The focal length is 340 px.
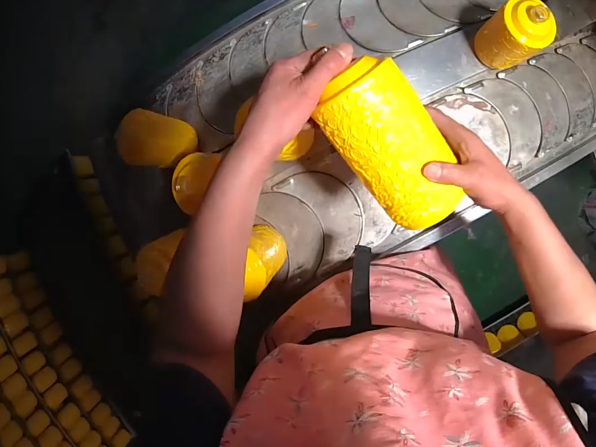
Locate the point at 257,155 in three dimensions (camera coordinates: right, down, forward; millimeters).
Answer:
(-35, -55, 283)

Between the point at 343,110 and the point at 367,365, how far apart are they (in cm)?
19.8

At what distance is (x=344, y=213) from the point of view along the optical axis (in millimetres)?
590

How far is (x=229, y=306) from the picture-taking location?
30.8 centimetres

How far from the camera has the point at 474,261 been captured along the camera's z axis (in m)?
1.180

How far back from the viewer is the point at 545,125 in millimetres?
491

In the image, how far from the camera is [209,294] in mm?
295

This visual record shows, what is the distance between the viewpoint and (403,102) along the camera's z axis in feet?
0.880

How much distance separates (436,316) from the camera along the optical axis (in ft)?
1.263

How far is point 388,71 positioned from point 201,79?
45.1 cm

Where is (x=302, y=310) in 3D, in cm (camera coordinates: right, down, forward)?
(0.3, 11.4, 44.6)

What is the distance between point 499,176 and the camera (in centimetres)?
28.6

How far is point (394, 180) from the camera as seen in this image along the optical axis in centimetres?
28.8

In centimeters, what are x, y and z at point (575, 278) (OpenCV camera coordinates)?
(28.0, 6.3, 26.7)

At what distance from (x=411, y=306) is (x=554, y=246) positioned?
0.185 meters

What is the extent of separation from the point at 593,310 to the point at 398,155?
0.266 metres
